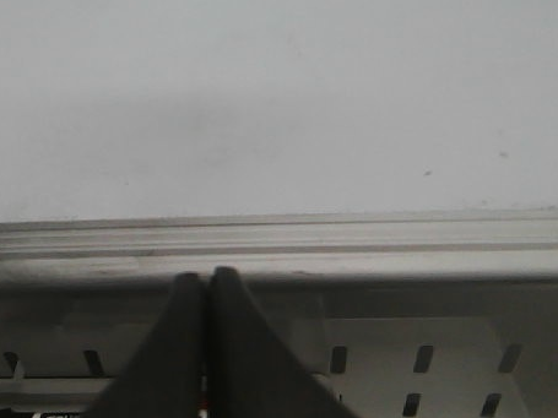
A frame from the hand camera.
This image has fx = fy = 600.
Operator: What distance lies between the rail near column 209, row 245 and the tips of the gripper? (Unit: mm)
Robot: 61
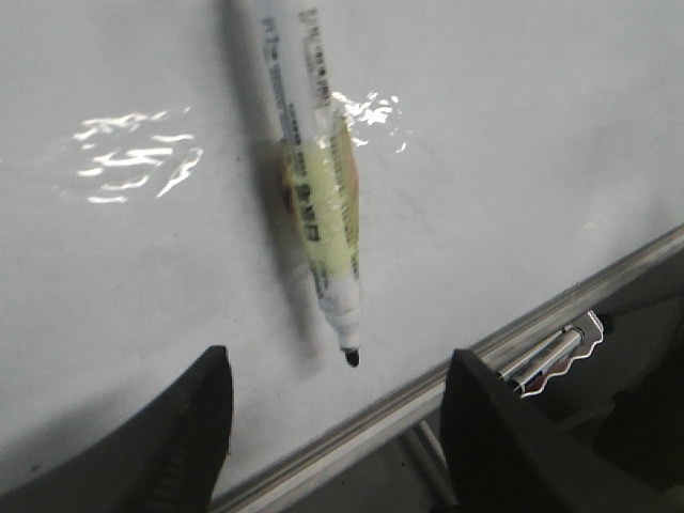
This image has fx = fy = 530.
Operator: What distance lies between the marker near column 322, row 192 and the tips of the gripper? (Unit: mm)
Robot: 62
